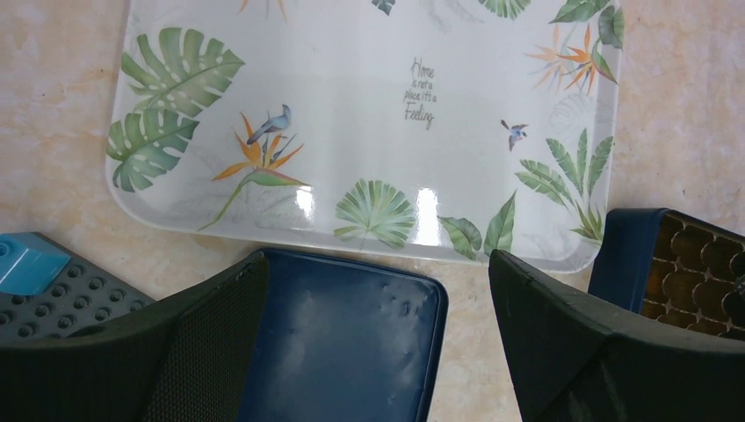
Left/right direction to push the blue lid at x=32, y=259 to the leaf-printed tray at x=384, y=127: right.
Vertical direction in the photo, the leaf-printed tray at x=384, y=127 to the blue lid at x=32, y=259: down.
